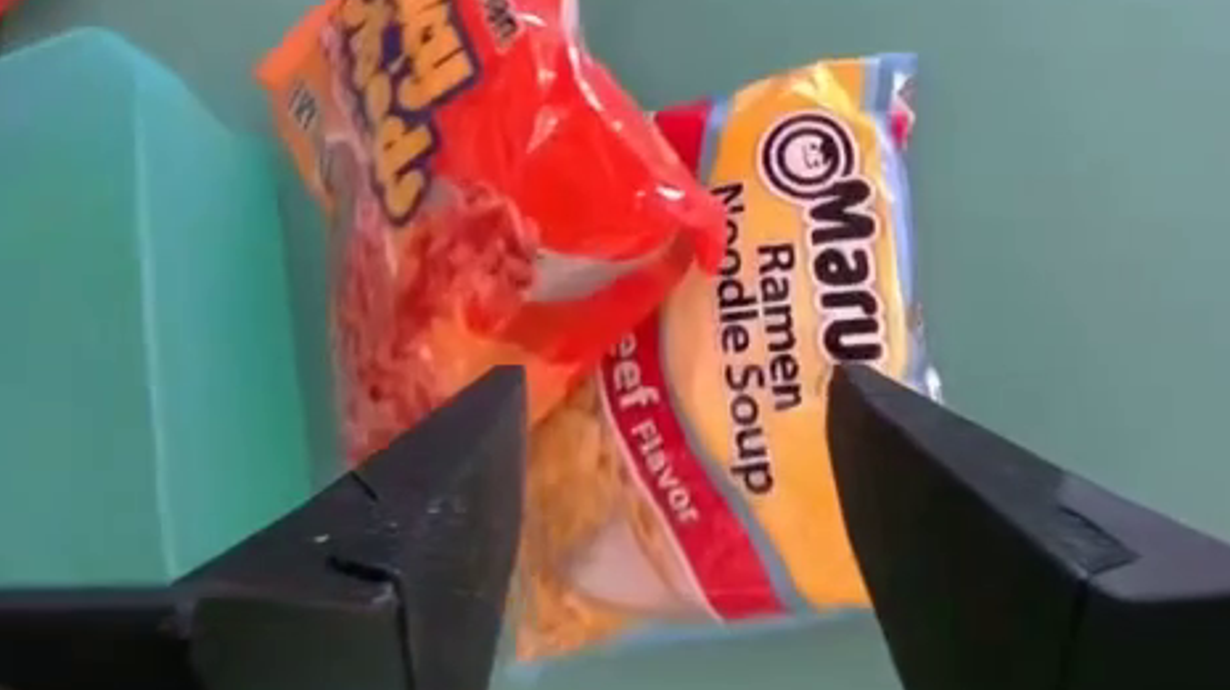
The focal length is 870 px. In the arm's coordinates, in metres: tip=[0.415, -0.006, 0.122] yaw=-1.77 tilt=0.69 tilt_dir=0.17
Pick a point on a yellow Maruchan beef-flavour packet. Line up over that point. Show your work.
Yellow Maruchan beef-flavour packet: at (794, 323)
Going straight down, the gripper lands at: (775, 457)
Gap right in the picture ≈ 0.006 m
Gap up in the picture ≈ 0.028 m
Picture right, in the arm's axes = (cos(yaw), sin(yaw)) = (cos(-1.77), sin(-1.77)) = (-0.198, -0.980)
Picture up, in the arm's axes = (-sin(yaw), cos(yaw)) = (0.980, -0.198)
Move = gap right × picture right + gap up × picture up = 0.006 × (-0.198, -0.980) + 0.028 × (0.980, -0.198) = (0.026, -0.011) m
Goal = tip + move = (0.415, -0.006) + (0.026, -0.011) = (0.441, -0.017) m
Length of the move = √(0.026² + (-0.011)²) = 0.028 m
Lined up already (within 0.02 m)? 0.028 ≥ 0.02, so no
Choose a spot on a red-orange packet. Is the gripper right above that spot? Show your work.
Red-orange packet: at (480, 138)
Going straight down, the gripper lands at: (775, 457)
Gap right in the picture ≈ -0.054 m
Gap up in the picture ≈ 0.065 m
Picture right, in the arm's axes = (cos(yaw), sin(yaw)) = (cos(-1.77), sin(-1.77)) = (-0.198, -0.980)
Picture up, in the arm's axes = (-sin(yaw), cos(yaw)) = (0.980, -0.198)
Move = gap right × picture right + gap up × picture up = -0.054 × (-0.198, -0.980) + 0.065 × (0.980, -0.198) = (0.074, 0.040) m
Goal = tip + move = (0.415, -0.006) + (0.074, 0.040) = (0.489, 0.034) m
Length of the move = √(0.074² + 0.040²) = 0.084 m
Lined up (within 0.02 m)? 0.084 ≥ 0.02, so no
